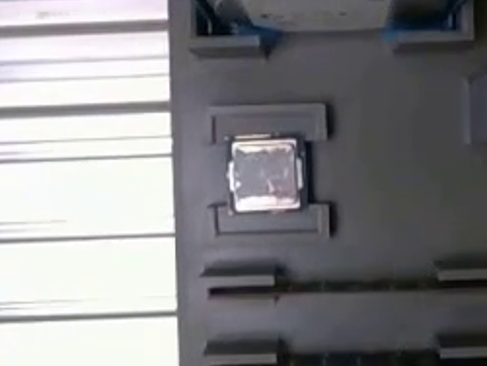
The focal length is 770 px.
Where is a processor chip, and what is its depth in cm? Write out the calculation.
Pixel: (267, 164)
Edge pixels: (228, 176), (302, 176)
Size in the image = 302 - 228 = 74 px
True size ≈ 3.4 cm
Depth = focal length × true size / size in the image = 770 × 3.4 / 74 = 35.4 cm
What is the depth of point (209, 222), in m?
0.360
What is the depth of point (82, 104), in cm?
37.6
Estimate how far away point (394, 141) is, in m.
0.369
